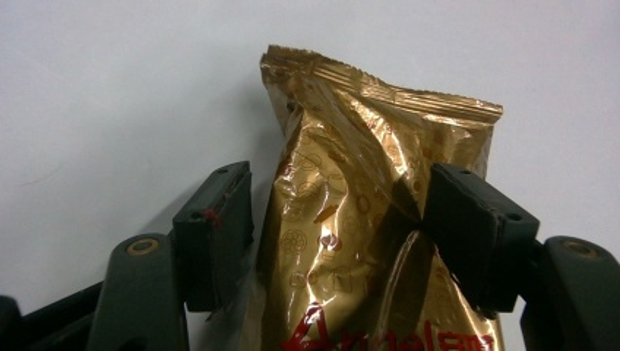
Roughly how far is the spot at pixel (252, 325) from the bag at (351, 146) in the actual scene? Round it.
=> 5 centimetres
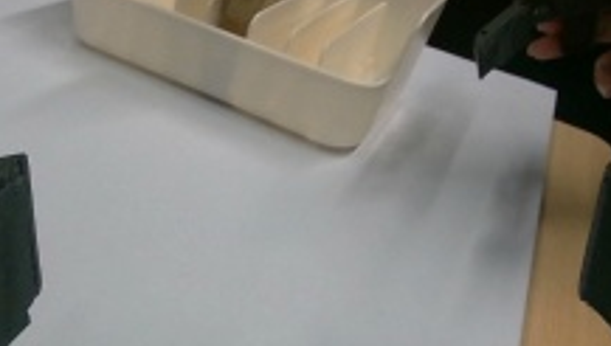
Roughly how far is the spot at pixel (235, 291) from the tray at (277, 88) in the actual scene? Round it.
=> 14 centimetres
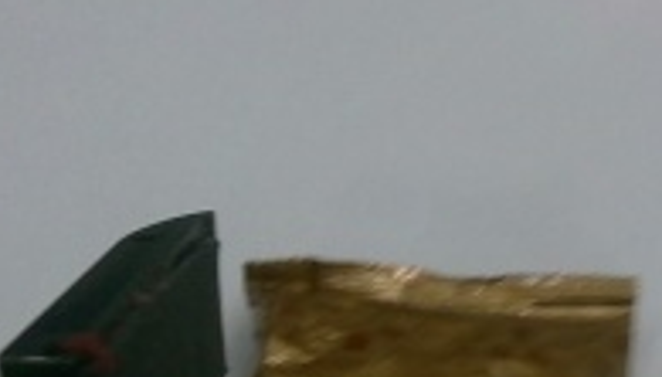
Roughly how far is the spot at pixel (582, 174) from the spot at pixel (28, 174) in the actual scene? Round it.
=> 17 centimetres
